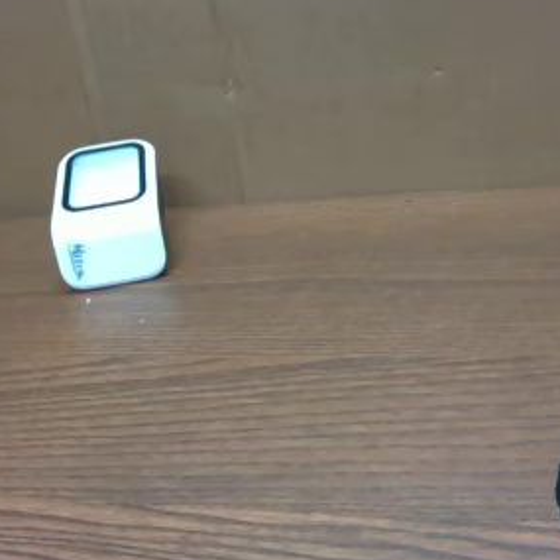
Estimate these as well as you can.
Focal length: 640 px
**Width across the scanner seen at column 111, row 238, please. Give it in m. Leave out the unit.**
0.093

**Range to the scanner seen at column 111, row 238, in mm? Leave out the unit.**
534

